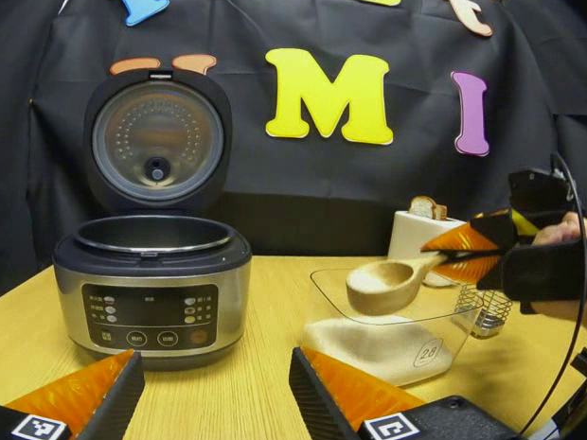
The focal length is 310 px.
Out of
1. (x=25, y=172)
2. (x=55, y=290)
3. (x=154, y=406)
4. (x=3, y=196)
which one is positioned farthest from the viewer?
(x=25, y=172)

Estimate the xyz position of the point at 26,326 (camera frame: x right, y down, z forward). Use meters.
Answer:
(-0.328, 0.158, 0.243)

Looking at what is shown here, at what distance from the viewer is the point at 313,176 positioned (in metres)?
0.722

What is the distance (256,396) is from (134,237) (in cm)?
26.2

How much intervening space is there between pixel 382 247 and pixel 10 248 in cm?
104.8

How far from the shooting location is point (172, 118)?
0.372 metres

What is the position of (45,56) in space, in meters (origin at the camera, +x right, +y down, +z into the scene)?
(-0.719, -0.613, 0.557)

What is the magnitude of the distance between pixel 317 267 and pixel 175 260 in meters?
0.498

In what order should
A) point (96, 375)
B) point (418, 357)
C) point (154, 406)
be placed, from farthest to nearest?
1. point (418, 357)
2. point (154, 406)
3. point (96, 375)

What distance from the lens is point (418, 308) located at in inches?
18.86

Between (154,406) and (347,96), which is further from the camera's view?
(347,96)

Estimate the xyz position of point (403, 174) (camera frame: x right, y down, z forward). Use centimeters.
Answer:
(28.9, -13.0, 73.1)

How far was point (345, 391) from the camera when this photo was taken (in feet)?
0.326

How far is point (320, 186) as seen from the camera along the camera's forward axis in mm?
727

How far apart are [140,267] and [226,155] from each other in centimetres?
25.7

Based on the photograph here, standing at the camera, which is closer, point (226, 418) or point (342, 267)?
point (226, 418)

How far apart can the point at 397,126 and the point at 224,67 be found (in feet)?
1.538

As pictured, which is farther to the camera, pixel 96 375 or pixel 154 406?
pixel 154 406

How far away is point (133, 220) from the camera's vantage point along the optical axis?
0.351 m

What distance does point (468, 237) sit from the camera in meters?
0.266

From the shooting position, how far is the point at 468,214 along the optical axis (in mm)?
769

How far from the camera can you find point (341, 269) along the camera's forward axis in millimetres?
689

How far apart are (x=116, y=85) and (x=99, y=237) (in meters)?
0.231
